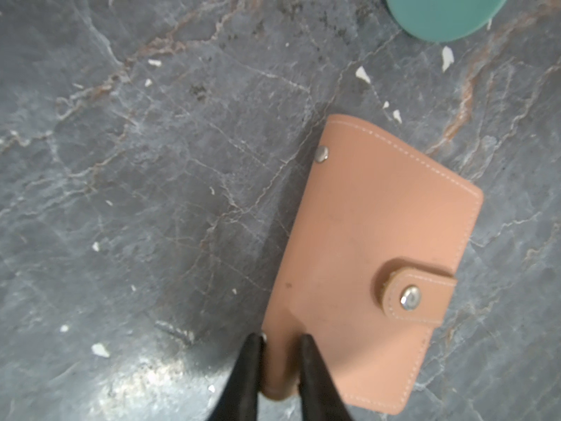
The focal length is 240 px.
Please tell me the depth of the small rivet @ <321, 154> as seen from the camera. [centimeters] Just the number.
9.2
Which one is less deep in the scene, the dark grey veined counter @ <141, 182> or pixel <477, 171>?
dark grey veined counter @ <141, 182>
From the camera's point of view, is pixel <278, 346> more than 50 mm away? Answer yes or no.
Yes
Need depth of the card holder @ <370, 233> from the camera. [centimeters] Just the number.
9.3
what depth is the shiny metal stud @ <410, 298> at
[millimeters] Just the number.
97
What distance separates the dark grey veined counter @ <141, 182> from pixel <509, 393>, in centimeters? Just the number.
23.8
